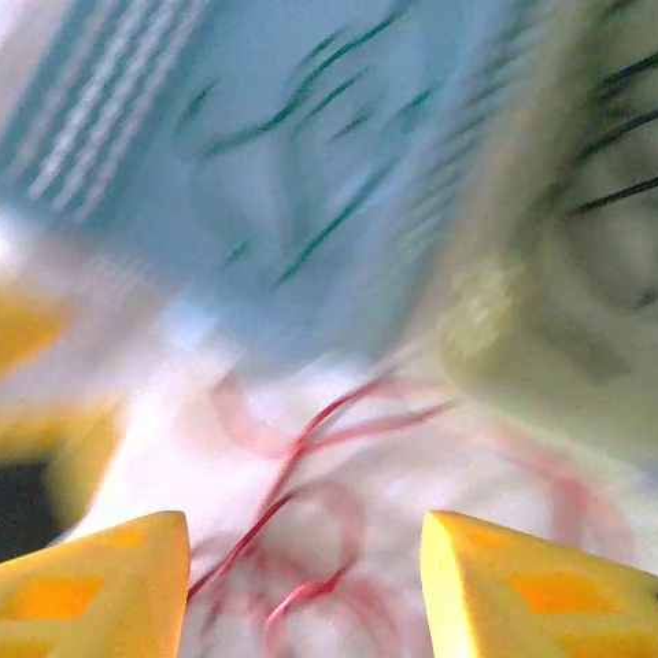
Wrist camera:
So in this frame, is the light blue plastic basket at (269, 150) off to the left or the right of the gripper?
A) right
B) left
Answer: B) left
Suppose the gripper extends 11 cm forward. Do the fingertips end up short of the point level with the light blue plastic basket at (269, 150)?
A) No
B) Yes
Answer: B) Yes
